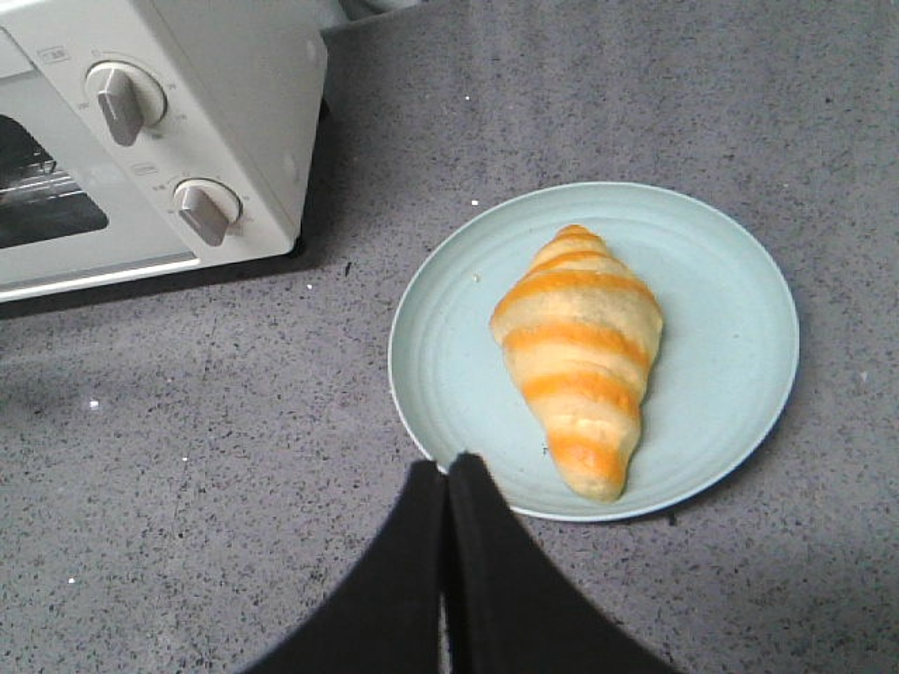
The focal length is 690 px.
A tight bounding box around the cream oven at (x=160, y=118) must grow to also include the bread at (x=576, y=329). Which side edge has to be pushed outward, the right or left one?
right

Suppose the bread at (x=576, y=329) exactly fills one box and the plate at (x=728, y=354) exactly fills another. Which box holds the plate at (x=728, y=354), the bigger box or the smaller box?
the bigger box

Sweeping your gaze from the left side of the picture, which of the cream oven at (x=160, y=118) or the bread at (x=576, y=329) would you notice later?
the bread

If the plate at (x=728, y=354) and the bread at (x=576, y=329) were each laid flat in a case, which would need the shorter case, the bread at (x=576, y=329) or the plate at (x=728, y=354)?
the bread

For someone standing in front of the camera and facing it, is the plate at (x=728, y=354) to their left or right?
left

